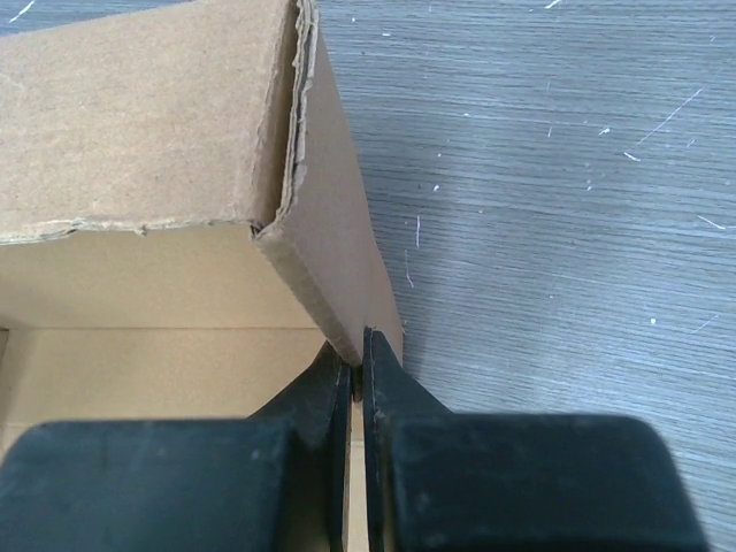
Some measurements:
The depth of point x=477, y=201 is 234 mm.
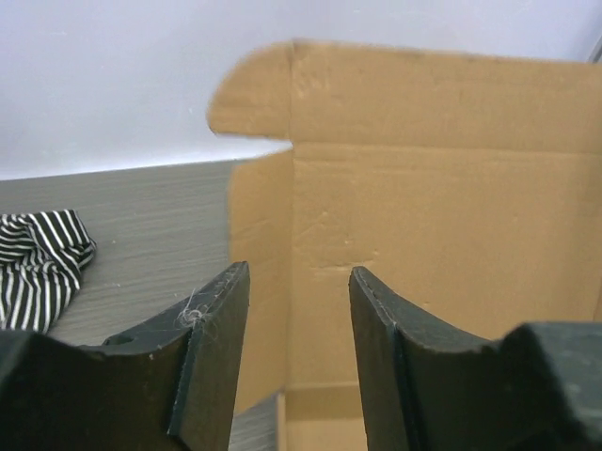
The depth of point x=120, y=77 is 507 mm.
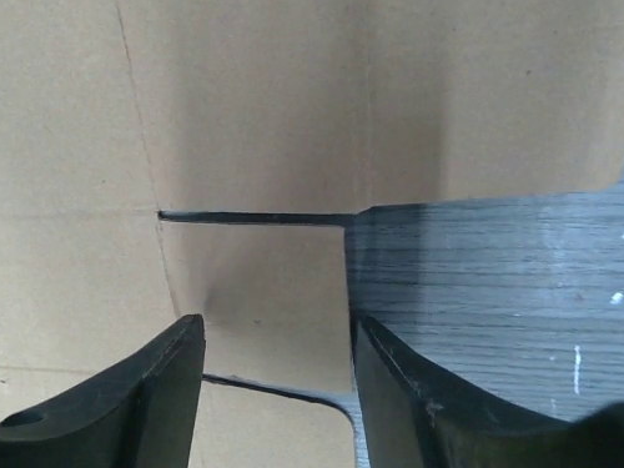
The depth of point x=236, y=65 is 129 mm.
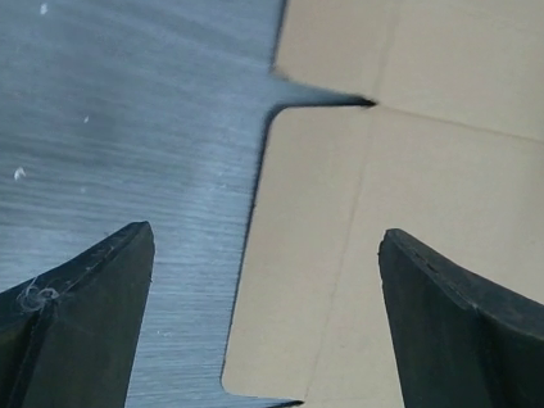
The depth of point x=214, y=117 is 234 mm.
